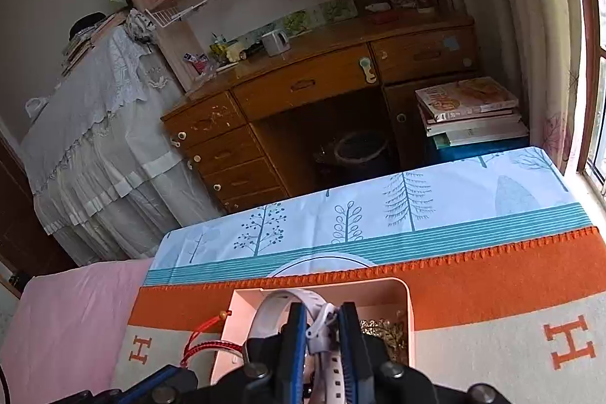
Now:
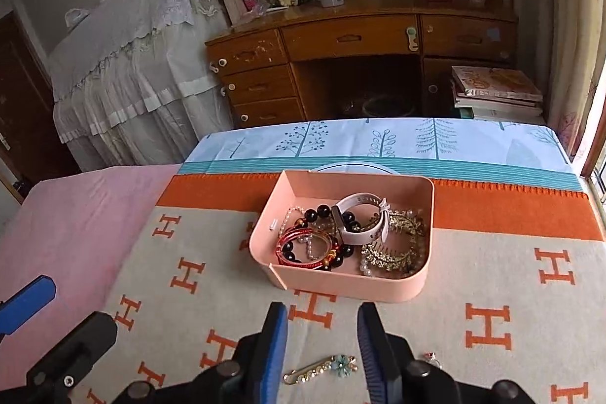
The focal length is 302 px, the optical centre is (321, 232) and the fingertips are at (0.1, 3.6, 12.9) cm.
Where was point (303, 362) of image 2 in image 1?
out of view
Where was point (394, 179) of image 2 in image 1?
[362, 281]
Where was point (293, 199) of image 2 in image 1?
[252, 317]
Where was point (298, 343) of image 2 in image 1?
out of view
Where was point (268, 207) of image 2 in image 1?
[227, 330]
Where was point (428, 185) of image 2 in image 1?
[400, 287]
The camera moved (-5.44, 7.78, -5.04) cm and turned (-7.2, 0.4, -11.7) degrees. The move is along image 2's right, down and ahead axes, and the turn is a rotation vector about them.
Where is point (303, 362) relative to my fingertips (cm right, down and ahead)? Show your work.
Match in image 1: out of view, so can't triangulate
Depth ≈ 26.2 cm
Right of the camera ≈ -1.7 cm
Down from the camera ≈ 12.1 cm
From the fingertips = (right, down, depth) − fingertips = (-1.7, 12.1, 26.2) − (0.1, 3.6, 12.9) = (-1.8, 8.5, 13.3) cm
Would the fingertips close on that exact spot? no
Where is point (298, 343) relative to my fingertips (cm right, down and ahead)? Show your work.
Match in image 1: out of view, so can't triangulate
Depth ≈ 27.5 cm
Right of the camera ≈ -2.3 cm
Down from the camera ≈ 10.6 cm
From the fingertips = (right, down, depth) − fingertips = (-2.3, 10.6, 27.5) − (0.1, 3.6, 12.9) = (-2.4, 7.0, 14.6) cm
Would the fingertips close on that exact spot? no
